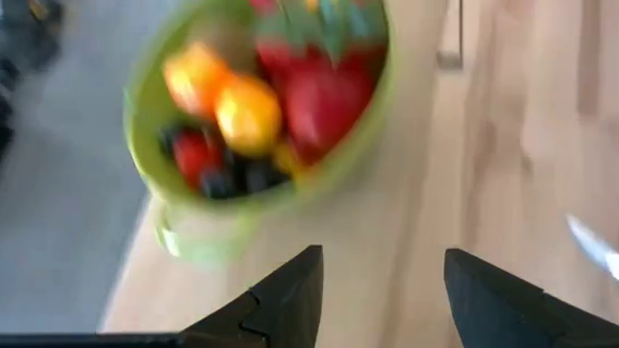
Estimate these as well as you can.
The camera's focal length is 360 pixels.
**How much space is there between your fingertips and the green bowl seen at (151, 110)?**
approx. 0.189 meters

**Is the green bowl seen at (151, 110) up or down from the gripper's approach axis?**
up

